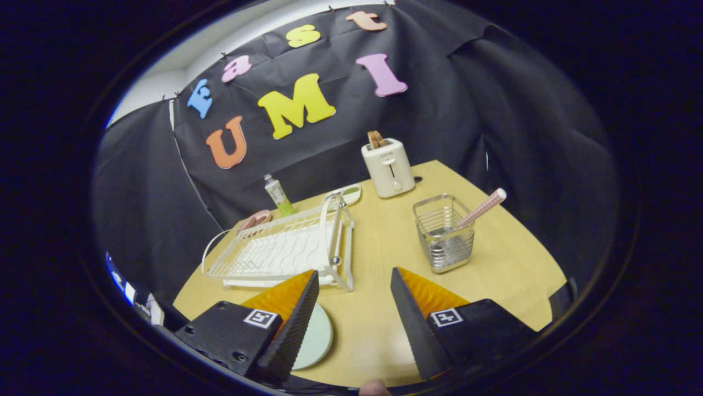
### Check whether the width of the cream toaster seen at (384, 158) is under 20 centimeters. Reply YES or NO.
YES

